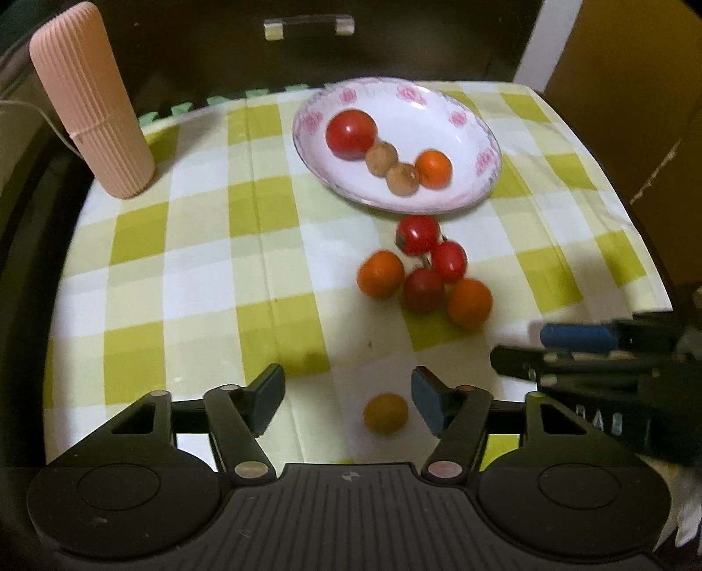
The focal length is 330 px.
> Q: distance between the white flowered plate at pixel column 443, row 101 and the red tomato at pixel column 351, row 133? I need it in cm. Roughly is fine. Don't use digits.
Twelve centimetres
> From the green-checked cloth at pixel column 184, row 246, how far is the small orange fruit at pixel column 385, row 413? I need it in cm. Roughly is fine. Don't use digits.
Nineteen centimetres
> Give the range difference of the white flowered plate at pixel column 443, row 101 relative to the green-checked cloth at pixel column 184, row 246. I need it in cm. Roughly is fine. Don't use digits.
Five centimetres
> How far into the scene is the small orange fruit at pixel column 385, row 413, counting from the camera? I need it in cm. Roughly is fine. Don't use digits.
Nineteen centimetres
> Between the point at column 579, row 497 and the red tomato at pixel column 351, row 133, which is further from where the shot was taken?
The red tomato at pixel column 351, row 133
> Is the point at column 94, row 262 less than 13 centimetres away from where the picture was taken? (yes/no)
No
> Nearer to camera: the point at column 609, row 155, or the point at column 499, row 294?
The point at column 499, row 294
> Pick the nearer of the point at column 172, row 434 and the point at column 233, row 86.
The point at column 172, row 434
